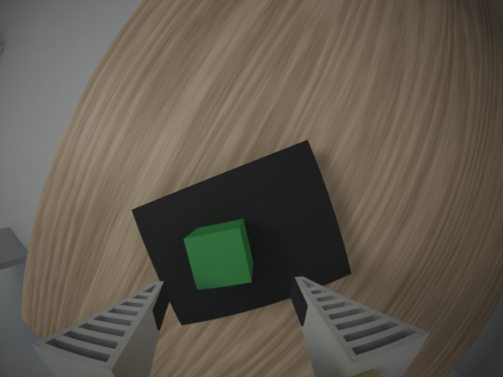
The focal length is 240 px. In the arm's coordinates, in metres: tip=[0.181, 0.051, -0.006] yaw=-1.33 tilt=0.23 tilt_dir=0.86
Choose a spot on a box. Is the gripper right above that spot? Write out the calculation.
Box: at (274, 227)
Going straight down, the gripper lands at: (232, 282)
Gap right in the image ≈ 0.025 m
Gap up in the image ≈ 0.025 m
Image right, in the arm's axes = (cos(yaw), sin(yaw)) = (cos(-1.33), sin(-1.33)) = (0.238, -0.971)
Image up, in the arm's axes = (-sin(yaw), cos(yaw)) = (0.971, 0.238)
Move = gap right × image right + gap up × image up = 0.025 × (0.238, -0.971) + 0.025 × (0.971, 0.238) = (0.030, -0.018) m
New position = tip + move = (0.181, 0.051) + (0.030, -0.018) = (0.211, 0.033) m
Length of the move = √(0.030² + (-0.018)²) = 0.035 m
Lined up (within 0.02 m)? 0.035 ≥ 0.02, so no
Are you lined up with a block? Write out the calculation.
Block: at (220, 255)
Going straight down, the gripper lands at: (232, 282)
Gap right in the image ≈ -0.006 m
Gap up in the image ≈ 0.017 m
Image right, in the arm's axes = (cos(yaw), sin(yaw)) = (cos(-1.33), sin(-1.33)) = (0.238, -0.971)
Image up, in the arm's axes = (-sin(yaw), cos(yaw)) = (0.971, 0.238)
Move = gap right × image right + gap up × image up = -0.006 × (0.238, -0.971) + 0.017 × (0.971, 0.238) = (0.015, 0.010) m
New position = tip + move = (0.181, 0.051) + (0.015, 0.010) = (0.196, 0.061) m
Length of the move = √(0.015² + 0.010²) = 0.018 m
Lined up (within 0.02 m)? 0.018 < 0.02, so yes
